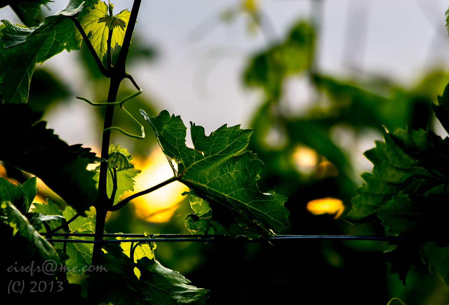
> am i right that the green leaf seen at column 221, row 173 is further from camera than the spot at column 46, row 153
Yep.
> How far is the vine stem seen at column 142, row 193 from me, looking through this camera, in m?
0.351 m.
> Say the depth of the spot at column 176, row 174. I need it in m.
0.377 m.
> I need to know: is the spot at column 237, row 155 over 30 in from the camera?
Nope.
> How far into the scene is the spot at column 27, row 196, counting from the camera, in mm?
373 mm.
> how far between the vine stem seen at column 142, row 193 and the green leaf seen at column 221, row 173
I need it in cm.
7.3 cm.
